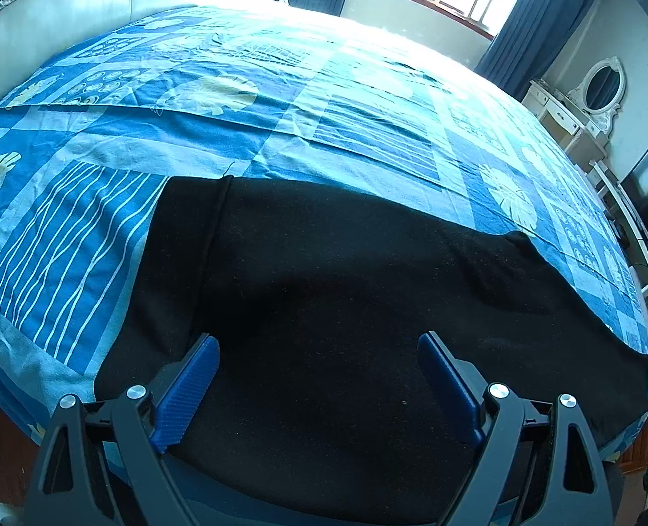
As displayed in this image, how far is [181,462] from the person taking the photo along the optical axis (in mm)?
85

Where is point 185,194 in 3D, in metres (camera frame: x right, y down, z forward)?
(-0.083, -0.041, 0.145)

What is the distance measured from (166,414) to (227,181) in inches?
5.13

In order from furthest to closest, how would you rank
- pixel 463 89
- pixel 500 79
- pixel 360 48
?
pixel 500 79
pixel 463 89
pixel 360 48

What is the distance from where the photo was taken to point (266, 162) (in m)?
0.220

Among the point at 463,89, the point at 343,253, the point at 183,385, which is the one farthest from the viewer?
the point at 463,89

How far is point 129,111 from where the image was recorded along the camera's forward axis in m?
0.225

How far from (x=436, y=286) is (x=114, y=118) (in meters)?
0.368

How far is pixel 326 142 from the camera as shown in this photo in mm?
256

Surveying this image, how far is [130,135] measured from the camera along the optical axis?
204 millimetres

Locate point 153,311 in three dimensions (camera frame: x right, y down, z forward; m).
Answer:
(-0.085, 0.024, 0.116)

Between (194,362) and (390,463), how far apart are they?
10.0cm

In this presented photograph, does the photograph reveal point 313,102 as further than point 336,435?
Yes

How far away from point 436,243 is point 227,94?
0.294m

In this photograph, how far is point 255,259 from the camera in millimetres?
133

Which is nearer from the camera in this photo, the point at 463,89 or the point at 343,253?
the point at 343,253

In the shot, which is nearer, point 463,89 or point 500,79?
point 463,89

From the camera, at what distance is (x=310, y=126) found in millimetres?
268

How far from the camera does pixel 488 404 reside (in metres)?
0.063

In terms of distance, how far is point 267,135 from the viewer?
243 millimetres

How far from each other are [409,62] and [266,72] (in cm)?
53.4

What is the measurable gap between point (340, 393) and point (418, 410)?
1.66 inches

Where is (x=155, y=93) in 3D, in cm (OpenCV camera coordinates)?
(-21.6, -22.0, 25.3)
